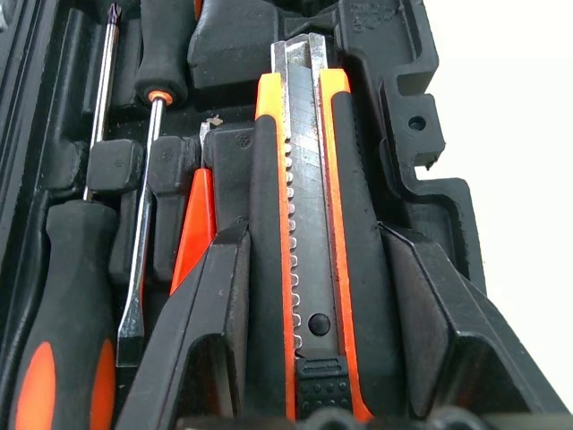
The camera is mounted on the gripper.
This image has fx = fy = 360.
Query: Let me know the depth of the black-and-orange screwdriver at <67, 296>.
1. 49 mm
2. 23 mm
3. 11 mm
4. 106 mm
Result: 4
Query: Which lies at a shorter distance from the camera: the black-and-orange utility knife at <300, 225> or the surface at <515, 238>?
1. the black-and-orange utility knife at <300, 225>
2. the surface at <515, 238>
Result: 1
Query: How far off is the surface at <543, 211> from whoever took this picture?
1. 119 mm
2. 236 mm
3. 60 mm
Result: 1
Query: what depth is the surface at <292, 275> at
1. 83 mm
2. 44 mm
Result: 1
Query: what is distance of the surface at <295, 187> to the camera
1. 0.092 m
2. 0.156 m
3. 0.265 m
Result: 1
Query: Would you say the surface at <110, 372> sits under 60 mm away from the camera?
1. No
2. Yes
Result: 1
